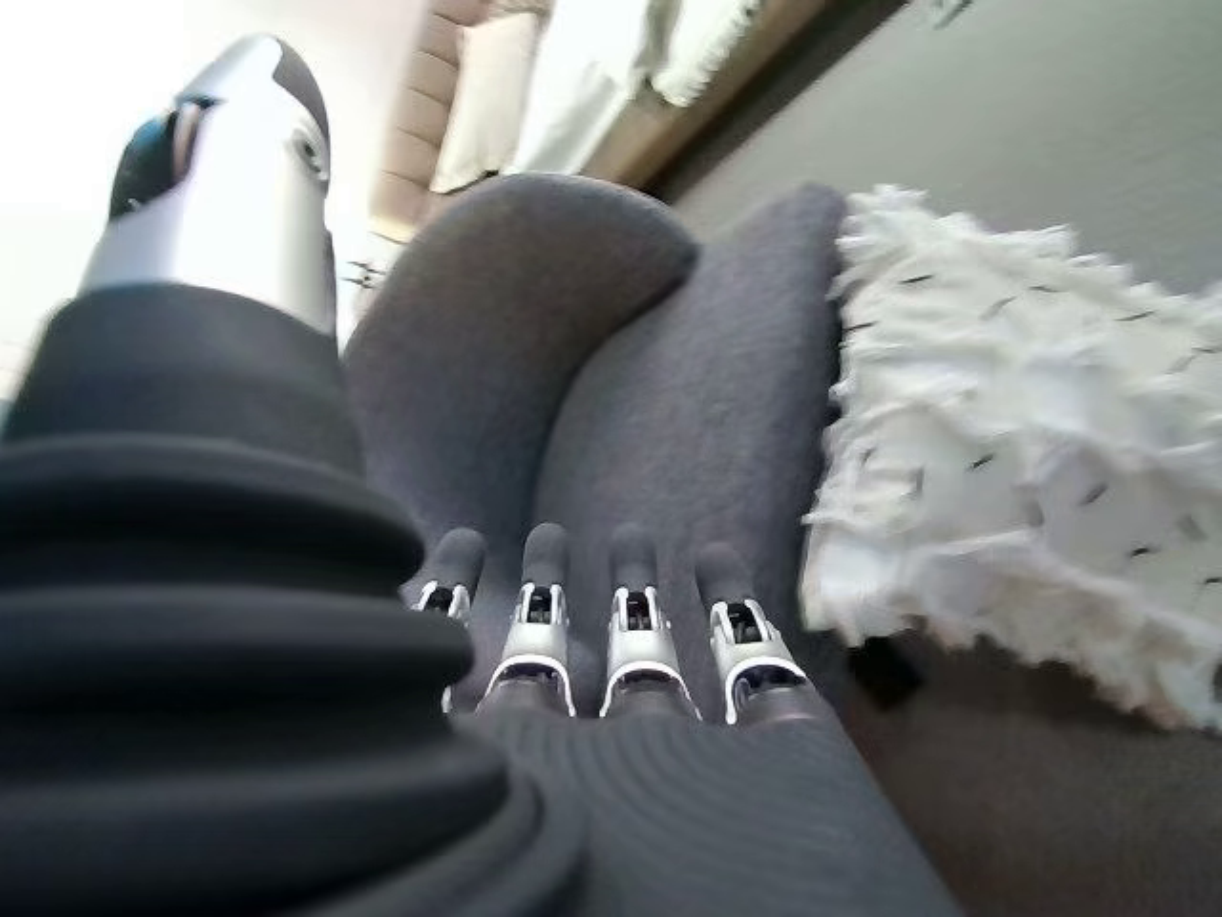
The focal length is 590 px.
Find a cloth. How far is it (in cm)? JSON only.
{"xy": [1020, 495], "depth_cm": 44.4}
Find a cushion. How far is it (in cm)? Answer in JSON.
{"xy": [499, 46], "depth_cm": 220.1}
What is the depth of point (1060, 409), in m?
0.460
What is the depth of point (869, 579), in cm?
46.5
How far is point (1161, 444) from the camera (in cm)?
45.6
